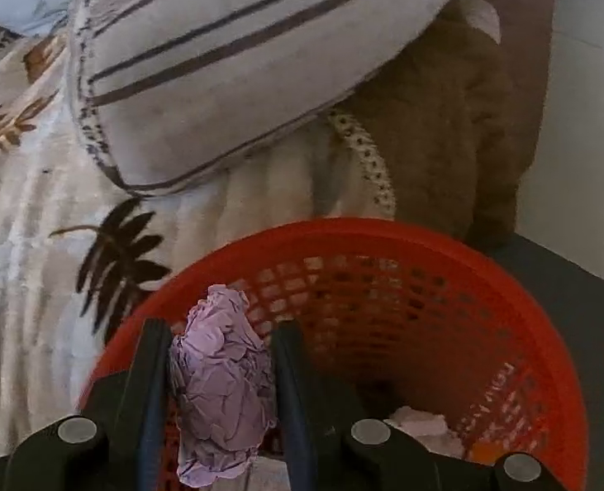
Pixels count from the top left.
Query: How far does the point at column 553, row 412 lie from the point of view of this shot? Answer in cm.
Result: In camera coordinates, the point at column 553, row 412 has a depth of 16.8 cm.
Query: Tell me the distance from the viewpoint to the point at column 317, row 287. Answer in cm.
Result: Along the camera's viewing axis, the point at column 317, row 287 is 25.7 cm out.
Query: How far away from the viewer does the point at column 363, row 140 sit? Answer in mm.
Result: The camera is separated from the point at column 363, row 140 by 294 mm.
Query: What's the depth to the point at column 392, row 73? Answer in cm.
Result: The distance between the lens and the point at column 392, row 73 is 30.1 cm.
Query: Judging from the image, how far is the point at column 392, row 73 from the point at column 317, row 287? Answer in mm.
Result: The point at column 392, row 73 and the point at column 317, row 287 sit about 143 mm from each other.
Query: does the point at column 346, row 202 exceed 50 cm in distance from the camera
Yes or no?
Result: No.
